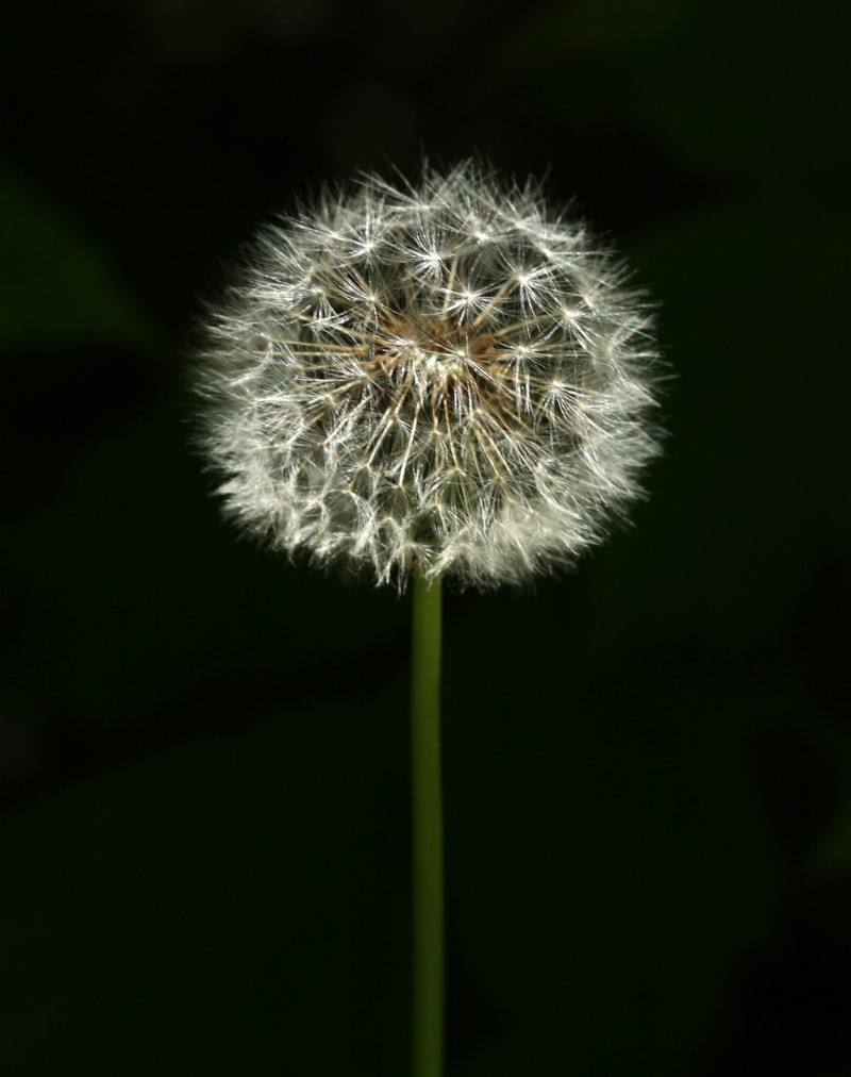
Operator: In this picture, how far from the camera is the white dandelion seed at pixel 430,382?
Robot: 12.6 cm
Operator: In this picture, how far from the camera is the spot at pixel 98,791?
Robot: 17.1 cm
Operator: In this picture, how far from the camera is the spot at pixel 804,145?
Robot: 15.7 cm
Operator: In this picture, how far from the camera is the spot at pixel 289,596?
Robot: 17.7 cm
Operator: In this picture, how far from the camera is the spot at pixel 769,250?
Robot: 15.2 cm
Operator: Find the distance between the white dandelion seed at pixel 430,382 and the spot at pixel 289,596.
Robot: 5.8 cm
